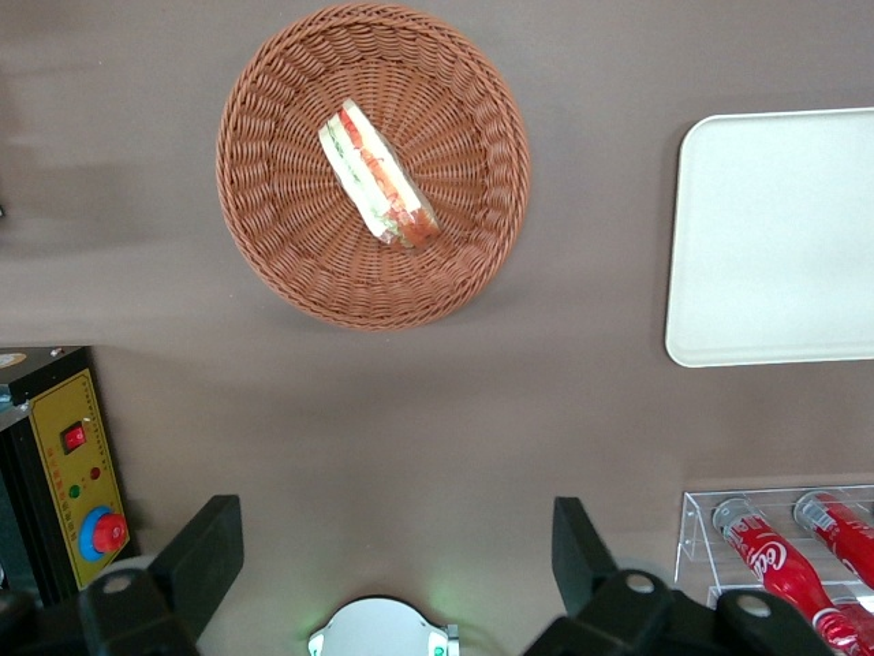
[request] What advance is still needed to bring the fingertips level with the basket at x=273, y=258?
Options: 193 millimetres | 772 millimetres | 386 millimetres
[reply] 386 millimetres
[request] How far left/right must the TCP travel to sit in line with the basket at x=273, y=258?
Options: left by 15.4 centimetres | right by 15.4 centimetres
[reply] left by 15.4 centimetres
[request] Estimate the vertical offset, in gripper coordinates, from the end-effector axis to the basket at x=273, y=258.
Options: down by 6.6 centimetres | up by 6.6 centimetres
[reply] up by 6.6 centimetres
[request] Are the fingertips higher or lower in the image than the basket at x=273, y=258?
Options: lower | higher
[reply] lower
